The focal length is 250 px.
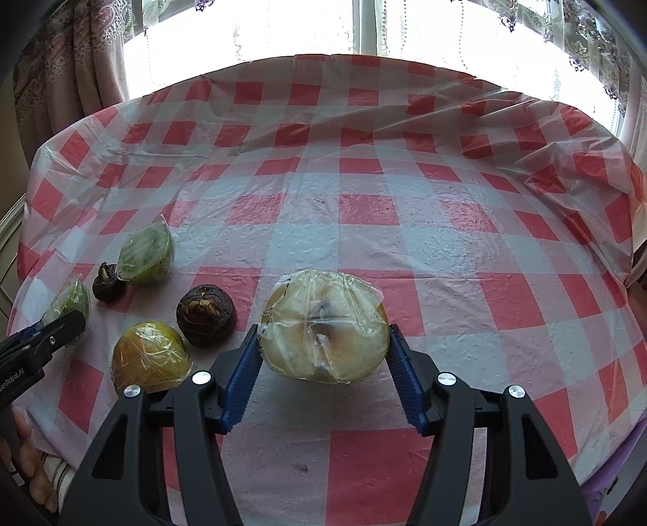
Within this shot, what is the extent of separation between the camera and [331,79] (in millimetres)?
382

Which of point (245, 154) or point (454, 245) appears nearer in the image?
point (454, 245)

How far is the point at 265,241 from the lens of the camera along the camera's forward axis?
20.9 centimetres

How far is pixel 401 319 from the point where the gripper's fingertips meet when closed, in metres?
0.053

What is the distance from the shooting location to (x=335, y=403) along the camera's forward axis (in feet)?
0.387

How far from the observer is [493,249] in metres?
0.195

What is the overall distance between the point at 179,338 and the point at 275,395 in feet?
0.230

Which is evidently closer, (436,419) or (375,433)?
(436,419)

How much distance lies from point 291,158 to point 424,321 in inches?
11.63

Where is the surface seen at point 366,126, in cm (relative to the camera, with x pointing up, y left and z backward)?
(25.2, -7.3, -38.5)

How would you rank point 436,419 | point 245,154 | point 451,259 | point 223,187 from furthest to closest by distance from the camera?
point 245,154 > point 223,187 > point 451,259 > point 436,419

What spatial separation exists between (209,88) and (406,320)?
0.542m

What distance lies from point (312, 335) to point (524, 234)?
261 mm

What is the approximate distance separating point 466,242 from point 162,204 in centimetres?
36.2

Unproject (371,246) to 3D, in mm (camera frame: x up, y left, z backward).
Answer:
(18, -38, -199)

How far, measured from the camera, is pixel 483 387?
0.114 meters

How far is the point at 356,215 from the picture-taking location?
0.759 ft

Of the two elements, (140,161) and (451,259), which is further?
(140,161)

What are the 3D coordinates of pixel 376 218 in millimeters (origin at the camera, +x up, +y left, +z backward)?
(47, -48, -227)

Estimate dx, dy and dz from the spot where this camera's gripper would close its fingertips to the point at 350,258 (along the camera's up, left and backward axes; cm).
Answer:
(4.4, -1.8, -6.2)

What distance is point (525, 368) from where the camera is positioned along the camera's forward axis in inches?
4.58

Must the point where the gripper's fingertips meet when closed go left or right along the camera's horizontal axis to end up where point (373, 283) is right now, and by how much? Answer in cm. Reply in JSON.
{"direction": "right", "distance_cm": 3.3}

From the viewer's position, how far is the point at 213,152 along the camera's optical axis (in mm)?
367

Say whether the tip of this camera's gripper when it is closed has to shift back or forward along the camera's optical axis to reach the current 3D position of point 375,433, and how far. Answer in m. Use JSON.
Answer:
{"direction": "back", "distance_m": 0.024}

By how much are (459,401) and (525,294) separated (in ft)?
0.525

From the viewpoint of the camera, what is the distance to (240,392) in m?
0.079

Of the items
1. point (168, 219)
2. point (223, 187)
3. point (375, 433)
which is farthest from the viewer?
point (223, 187)
